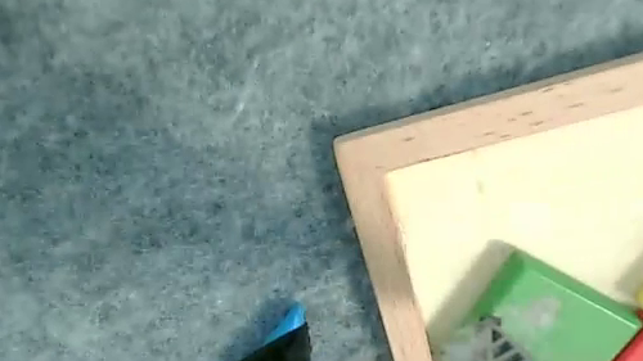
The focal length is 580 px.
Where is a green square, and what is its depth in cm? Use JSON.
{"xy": [574, 329], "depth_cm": 14.1}
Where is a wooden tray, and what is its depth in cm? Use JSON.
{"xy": [590, 168], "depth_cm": 13.4}
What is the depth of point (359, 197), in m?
0.133
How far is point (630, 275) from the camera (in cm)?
14.4
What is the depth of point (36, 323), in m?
0.162
